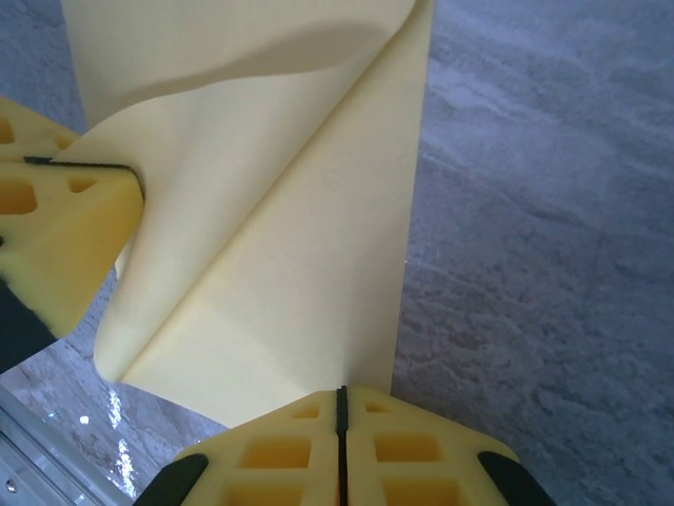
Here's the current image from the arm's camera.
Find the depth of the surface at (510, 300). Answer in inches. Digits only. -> 2.7
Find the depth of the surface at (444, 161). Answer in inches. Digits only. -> 2.7
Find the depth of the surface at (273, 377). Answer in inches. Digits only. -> 4.2
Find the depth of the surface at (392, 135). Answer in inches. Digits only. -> 2.8
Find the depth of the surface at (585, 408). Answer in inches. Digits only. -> 2.7
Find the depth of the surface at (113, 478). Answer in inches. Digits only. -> 7.5
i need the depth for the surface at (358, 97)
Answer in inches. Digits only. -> 2.8
